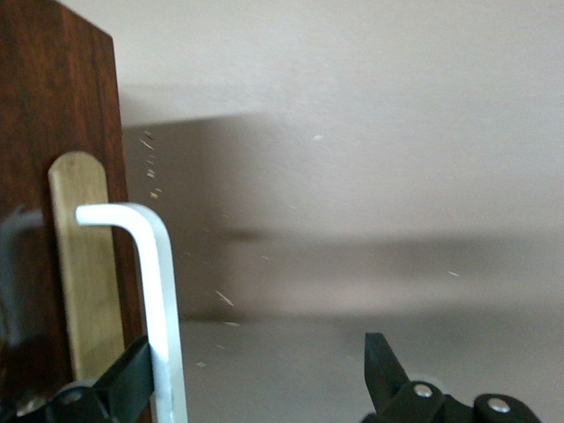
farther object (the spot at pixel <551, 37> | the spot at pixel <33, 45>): spot at pixel <551, 37>
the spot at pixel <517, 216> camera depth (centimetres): 24.5
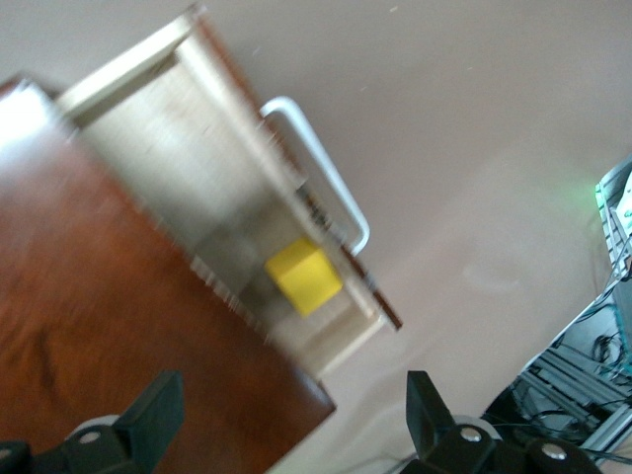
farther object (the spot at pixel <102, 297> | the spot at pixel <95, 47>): spot at pixel <95, 47>
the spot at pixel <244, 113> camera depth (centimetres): 27.9
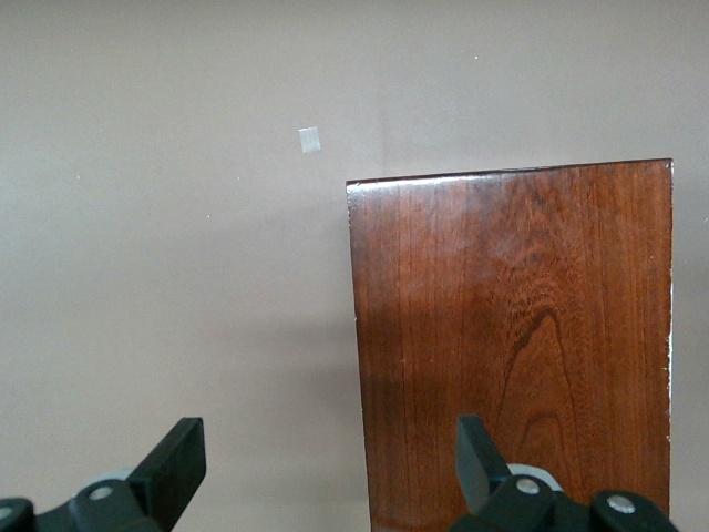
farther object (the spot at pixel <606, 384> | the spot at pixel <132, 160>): spot at pixel <132, 160>
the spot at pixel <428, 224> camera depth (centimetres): 34.3
